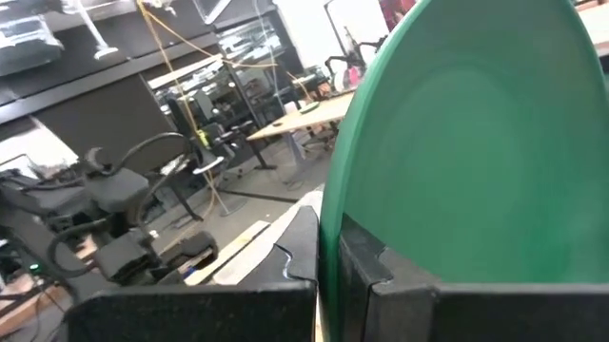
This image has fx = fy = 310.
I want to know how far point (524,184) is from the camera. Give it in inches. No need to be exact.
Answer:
Close to 7 in.
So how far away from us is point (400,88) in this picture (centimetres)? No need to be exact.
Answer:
Roughly 12 cm from the viewpoint.
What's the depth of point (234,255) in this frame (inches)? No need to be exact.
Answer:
Roughly 31 in.
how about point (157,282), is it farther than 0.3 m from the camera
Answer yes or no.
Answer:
Yes
